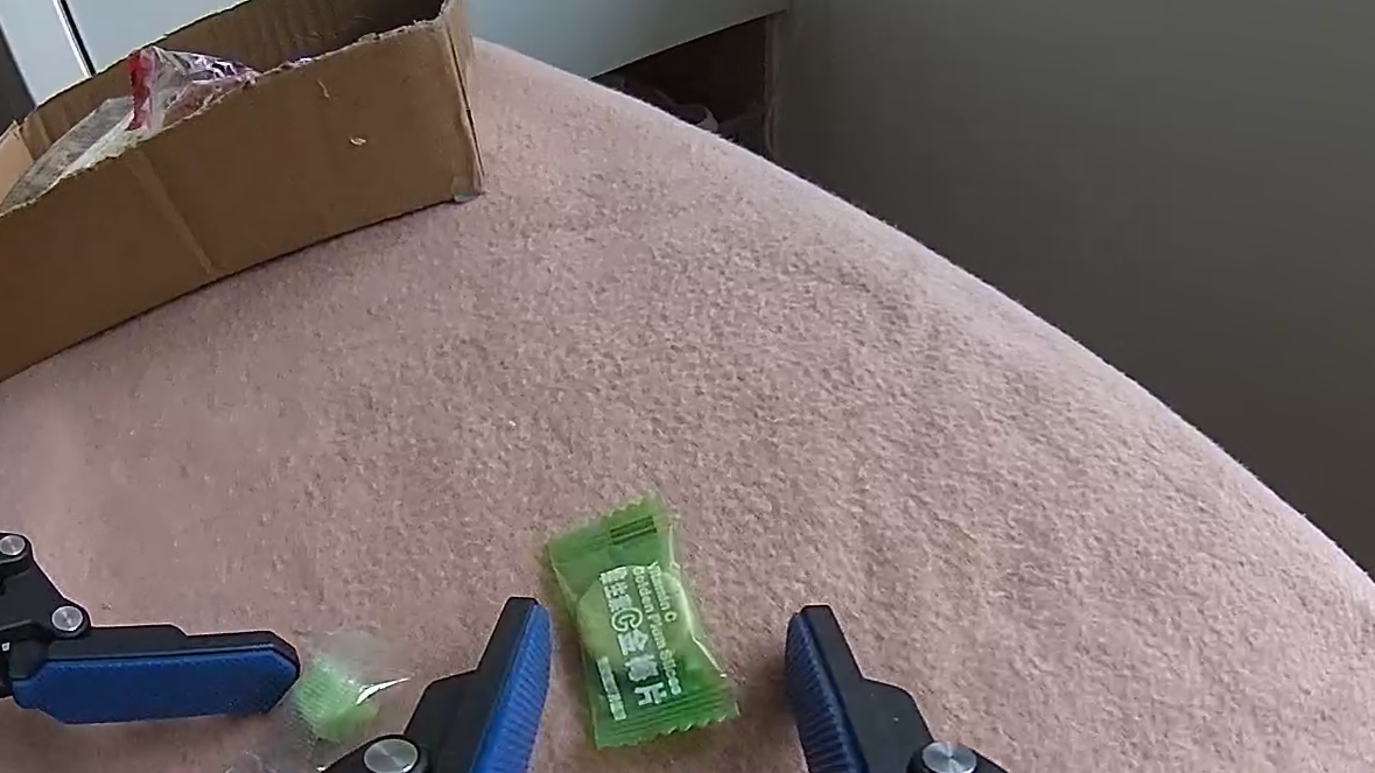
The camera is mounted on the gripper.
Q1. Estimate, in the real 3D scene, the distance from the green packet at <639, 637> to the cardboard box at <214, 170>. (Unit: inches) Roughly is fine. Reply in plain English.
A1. The cardboard box at <214, 170> lies at a distance from the green packet at <639, 637> of about 7 inches.

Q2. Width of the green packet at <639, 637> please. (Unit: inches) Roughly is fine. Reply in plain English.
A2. From the image, the width of the green packet at <639, 637> is estimated at 1 inch.

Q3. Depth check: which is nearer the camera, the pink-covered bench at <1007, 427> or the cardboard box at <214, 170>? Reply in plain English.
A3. The nearer to the camera, of the pink-covered bench at <1007, 427> and the cardboard box at <214, 170>, is the pink-covered bench.

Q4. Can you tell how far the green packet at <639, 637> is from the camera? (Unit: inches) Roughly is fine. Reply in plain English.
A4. The green packet at <639, 637> has a depth from the camera of 5 inches.

